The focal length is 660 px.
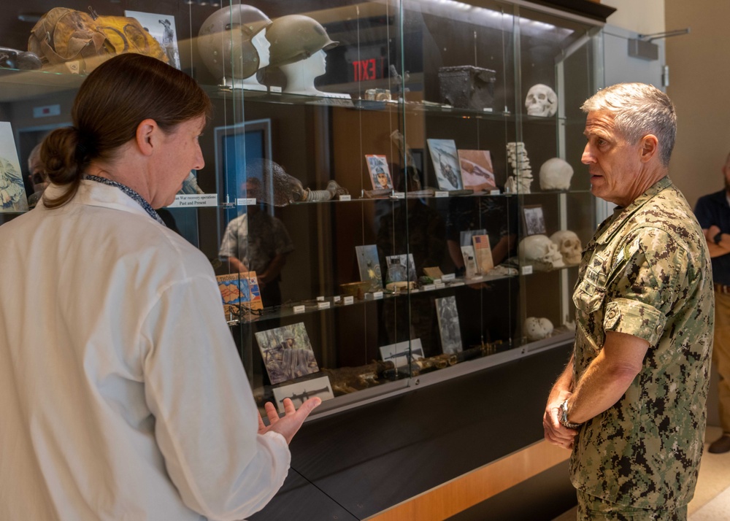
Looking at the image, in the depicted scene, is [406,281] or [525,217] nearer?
[406,281]

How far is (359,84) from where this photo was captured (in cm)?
294

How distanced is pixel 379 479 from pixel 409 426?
44 cm

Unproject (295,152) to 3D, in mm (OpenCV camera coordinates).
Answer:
(-301, -468, 2834)

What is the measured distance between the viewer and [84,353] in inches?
37.2

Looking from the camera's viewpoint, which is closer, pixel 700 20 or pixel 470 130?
pixel 470 130

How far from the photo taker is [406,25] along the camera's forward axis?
3.16 meters

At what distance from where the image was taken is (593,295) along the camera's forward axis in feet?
5.24

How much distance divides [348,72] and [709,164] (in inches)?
104

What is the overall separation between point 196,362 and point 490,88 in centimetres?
295

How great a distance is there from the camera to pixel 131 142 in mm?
1051

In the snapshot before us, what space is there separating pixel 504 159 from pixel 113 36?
220 centimetres

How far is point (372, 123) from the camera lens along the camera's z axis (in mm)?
3020

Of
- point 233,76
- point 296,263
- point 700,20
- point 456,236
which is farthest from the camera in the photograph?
point 700,20

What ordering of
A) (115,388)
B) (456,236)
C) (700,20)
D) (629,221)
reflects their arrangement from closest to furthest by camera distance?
(115,388) < (629,221) < (456,236) < (700,20)

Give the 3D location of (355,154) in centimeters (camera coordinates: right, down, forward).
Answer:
(-4, -49, 300)

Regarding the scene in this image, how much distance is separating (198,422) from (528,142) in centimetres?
316

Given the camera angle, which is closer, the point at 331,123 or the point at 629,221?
the point at 629,221

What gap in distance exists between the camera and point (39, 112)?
209 cm

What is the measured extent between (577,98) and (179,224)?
2.65 metres

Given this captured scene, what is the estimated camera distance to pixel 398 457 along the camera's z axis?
236 centimetres

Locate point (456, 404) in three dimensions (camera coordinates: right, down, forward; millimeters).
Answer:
(401, 632, 2879)

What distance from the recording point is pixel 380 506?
2.05 m
